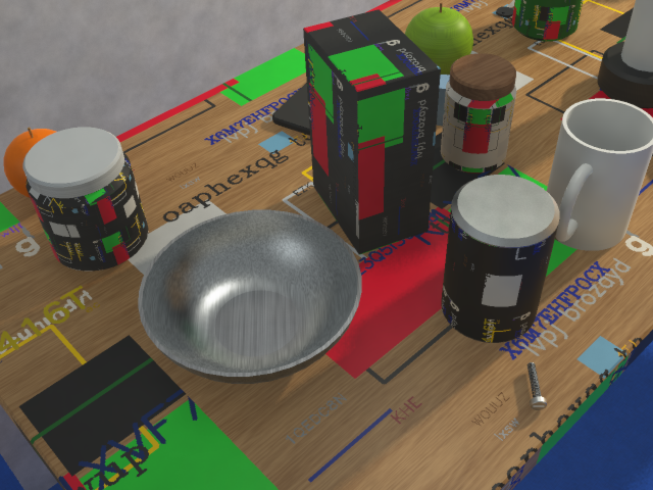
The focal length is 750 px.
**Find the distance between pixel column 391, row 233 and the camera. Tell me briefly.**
I'd estimate 63.9 cm.

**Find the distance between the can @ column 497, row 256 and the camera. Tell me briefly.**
I'd estimate 50.1 cm.

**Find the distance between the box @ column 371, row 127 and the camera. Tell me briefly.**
I'd estimate 55.2 cm.

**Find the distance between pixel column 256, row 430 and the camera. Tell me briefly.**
I'd estimate 52.4 cm.

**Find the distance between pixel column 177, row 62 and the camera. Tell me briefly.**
I'd estimate 116.3 cm.

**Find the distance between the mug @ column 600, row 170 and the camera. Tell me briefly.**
I'd estimate 57.6 cm.

